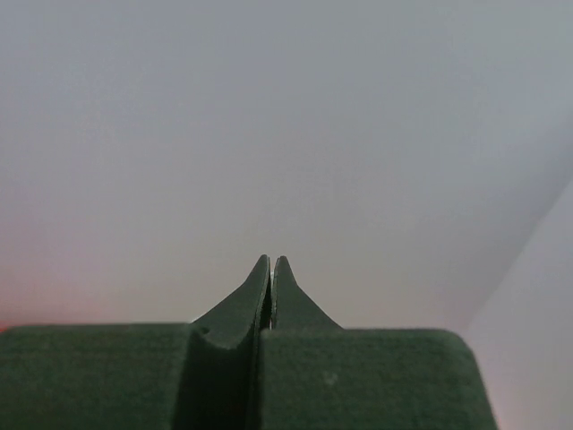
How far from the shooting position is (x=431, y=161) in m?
0.669

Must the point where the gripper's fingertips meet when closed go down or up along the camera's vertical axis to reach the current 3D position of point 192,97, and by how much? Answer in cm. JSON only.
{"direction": "up", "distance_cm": 20.6}

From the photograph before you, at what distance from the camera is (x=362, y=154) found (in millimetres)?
636

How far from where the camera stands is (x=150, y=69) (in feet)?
1.664

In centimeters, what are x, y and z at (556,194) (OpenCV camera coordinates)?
(59.0, -5.4, 76.5)

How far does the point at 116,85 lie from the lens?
510 mm

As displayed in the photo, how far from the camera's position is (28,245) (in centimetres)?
61.6

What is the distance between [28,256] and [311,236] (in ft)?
1.723

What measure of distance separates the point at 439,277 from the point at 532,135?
0.359 m

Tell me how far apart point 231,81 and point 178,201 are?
0.225 meters

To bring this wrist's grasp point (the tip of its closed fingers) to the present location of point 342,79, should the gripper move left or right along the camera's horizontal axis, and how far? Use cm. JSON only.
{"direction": "right", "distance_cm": 9.3}

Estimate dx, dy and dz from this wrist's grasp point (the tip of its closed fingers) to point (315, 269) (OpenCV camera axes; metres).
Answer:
(0.064, 0.088, 0.606)

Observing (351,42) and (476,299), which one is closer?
(351,42)

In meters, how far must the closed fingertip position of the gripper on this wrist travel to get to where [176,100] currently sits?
0.466

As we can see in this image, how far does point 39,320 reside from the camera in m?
0.707

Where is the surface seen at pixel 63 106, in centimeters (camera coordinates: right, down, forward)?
(-33.3, -16.7, 51.1)

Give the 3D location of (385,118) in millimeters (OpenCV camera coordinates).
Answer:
(168, -175, 609)

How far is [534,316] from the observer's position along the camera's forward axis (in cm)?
79.9

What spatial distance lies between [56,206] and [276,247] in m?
0.395

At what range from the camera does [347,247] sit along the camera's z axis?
741 millimetres

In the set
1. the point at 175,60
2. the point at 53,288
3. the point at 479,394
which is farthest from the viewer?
the point at 53,288

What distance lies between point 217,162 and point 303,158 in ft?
0.490

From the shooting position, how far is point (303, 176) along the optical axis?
2.097ft

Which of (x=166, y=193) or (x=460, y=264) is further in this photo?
(x=460, y=264)

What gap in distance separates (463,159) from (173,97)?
0.540m

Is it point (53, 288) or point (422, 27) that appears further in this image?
point (53, 288)

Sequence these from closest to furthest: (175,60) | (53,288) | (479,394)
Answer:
(479,394) < (175,60) < (53,288)
